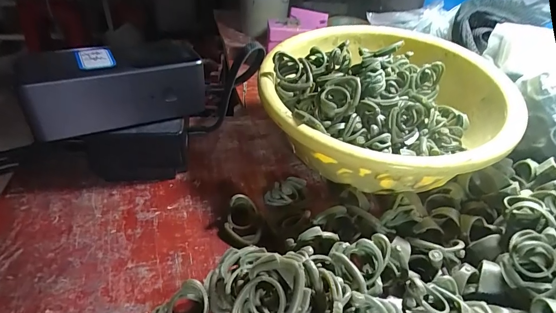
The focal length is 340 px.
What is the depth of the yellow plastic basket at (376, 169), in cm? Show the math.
Edge pixels: (265, 109), (527, 109)
Actual size ≈ 25.8 cm
Apparent size = 527 − 265 = 262 px
Distance = focal length × actual size / apparent size = 340 × 25.8 / 262 = 33.5 cm
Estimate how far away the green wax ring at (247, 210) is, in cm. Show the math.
Edge pixels: (242, 194), (242, 247)
Actual size ≈ 4.0 cm
Apparent size = 247 − 194 = 53 px
Distance = focal length × actual size / apparent size = 340 × 4.0 / 53 = 25.7 cm
